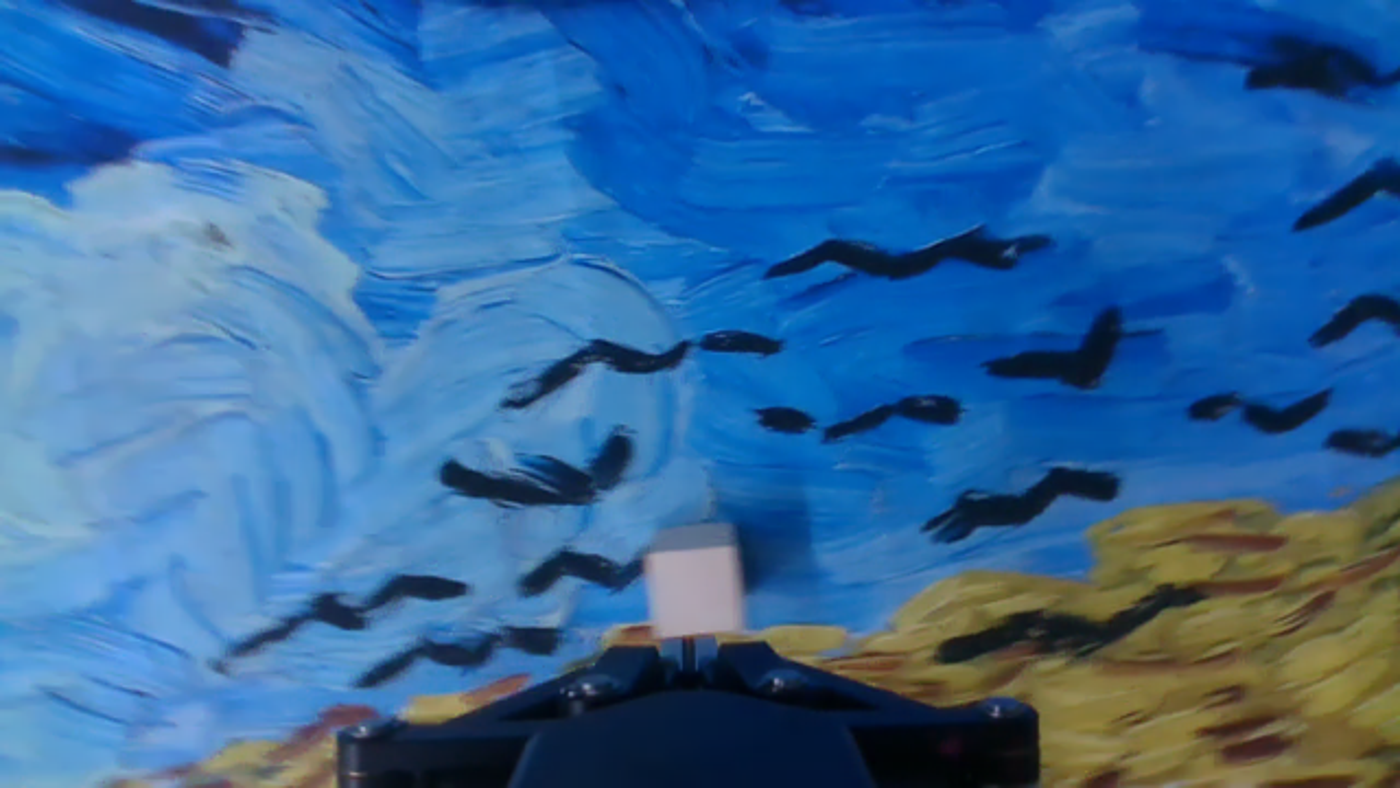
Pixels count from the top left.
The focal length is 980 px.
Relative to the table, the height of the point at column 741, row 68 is 0.0cm.
